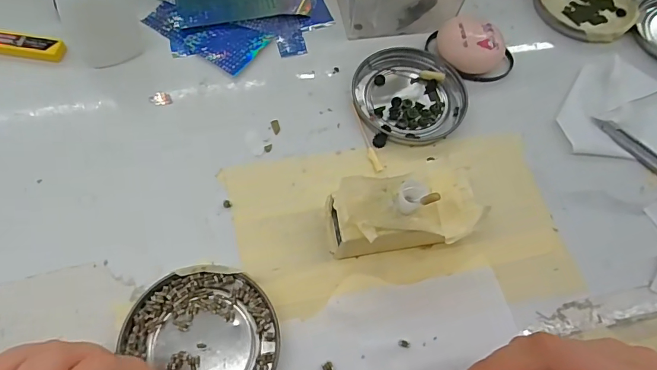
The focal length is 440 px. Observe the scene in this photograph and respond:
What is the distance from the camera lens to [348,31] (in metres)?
0.34

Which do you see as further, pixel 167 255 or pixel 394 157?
pixel 394 157

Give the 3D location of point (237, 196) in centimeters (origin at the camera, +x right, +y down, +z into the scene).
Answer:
(-5.7, 0.7, 27.3)

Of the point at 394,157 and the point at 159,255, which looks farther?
the point at 394,157

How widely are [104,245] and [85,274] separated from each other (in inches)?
0.72

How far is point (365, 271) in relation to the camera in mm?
257

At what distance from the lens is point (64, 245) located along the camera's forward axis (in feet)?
0.84

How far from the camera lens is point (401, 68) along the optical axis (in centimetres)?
32.4

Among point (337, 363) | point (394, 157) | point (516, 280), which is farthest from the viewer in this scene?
point (394, 157)

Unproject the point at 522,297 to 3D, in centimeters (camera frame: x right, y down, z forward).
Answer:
(11.1, 6.4, 26.0)

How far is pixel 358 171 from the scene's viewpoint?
0.29 m

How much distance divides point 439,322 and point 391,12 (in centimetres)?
22.4

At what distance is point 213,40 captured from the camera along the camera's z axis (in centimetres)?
32.3

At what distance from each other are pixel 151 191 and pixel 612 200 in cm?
29.6

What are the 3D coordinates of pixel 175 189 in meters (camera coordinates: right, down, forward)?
(-0.096, 0.003, 0.274)

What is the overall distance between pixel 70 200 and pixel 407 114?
224 mm

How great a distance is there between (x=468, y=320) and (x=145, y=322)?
17.6cm

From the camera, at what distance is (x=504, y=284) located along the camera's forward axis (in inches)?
10.36

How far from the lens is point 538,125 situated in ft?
1.02

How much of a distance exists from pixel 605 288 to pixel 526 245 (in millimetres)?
48

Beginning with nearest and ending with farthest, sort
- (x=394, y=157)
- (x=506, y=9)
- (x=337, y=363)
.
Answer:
(x=337, y=363) → (x=394, y=157) → (x=506, y=9)

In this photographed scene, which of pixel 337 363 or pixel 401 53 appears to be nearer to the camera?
pixel 337 363

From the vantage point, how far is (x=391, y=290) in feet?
0.83
